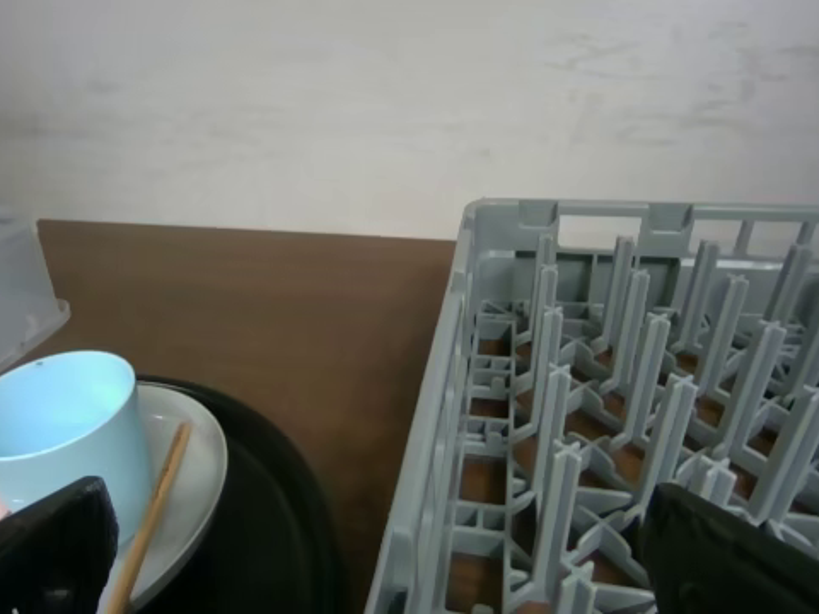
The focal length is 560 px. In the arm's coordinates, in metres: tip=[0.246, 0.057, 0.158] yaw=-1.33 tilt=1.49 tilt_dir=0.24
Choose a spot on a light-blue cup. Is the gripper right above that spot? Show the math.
Light-blue cup: at (48, 425)
Where the gripper would land: below the picture
Offset right in the picture ≈ -0.173 m
Offset up in the picture ≈ 0.148 m
Picture right, in the arm's axes = (cos(yaw), sin(yaw)) = (cos(-1.33), sin(-1.33)) = (0.238, -0.971)
Picture up, in the arm's axes = (-sin(yaw), cos(yaw)) = (0.971, 0.238)
Move = offset right · picture right + offset up · picture up = -0.173 · (0.238, -0.971) + 0.148 · (0.971, 0.238) = (0.103, 0.203) m
New position = tip + move = (0.246, 0.057) + (0.103, 0.203) = (0.349, 0.260) m
Distance to move = √(0.103² + 0.203²) = 0.228 m
Lined up (within 0.02 m)? 0.228 ≥ 0.02, so no
